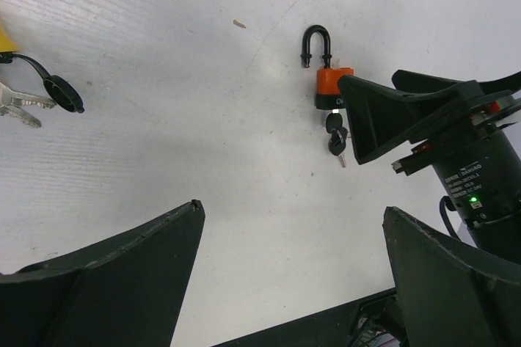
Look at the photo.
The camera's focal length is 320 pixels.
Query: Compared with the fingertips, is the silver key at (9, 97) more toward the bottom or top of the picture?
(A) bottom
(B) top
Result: (B)
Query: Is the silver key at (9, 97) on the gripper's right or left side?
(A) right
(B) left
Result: (B)
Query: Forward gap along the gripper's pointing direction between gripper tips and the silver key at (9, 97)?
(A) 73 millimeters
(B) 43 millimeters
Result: (A)
